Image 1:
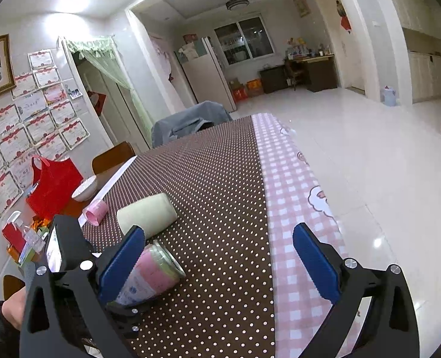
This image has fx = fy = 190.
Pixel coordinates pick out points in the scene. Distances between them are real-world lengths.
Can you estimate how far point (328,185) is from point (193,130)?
100.6 centimetres
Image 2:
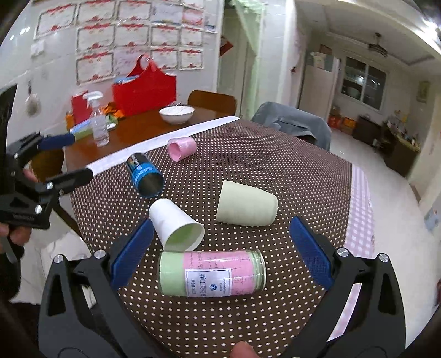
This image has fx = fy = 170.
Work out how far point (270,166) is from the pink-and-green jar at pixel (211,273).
39.0 centimetres
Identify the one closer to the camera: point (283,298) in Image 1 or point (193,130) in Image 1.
point (283,298) in Image 1
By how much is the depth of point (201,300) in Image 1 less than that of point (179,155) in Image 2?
27.8 centimetres
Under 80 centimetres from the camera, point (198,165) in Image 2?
yep
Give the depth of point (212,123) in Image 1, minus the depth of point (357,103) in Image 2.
-210.8 centimetres
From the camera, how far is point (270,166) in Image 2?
50.2 centimetres
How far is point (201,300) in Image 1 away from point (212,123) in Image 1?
90.0 centimetres
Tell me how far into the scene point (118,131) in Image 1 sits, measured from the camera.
221.1 centimetres
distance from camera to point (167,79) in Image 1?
228.3 centimetres
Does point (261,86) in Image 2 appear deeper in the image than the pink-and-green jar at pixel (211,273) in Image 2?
yep
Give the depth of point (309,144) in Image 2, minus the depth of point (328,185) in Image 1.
-50.0 centimetres
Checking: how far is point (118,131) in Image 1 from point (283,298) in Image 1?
263.4 centimetres
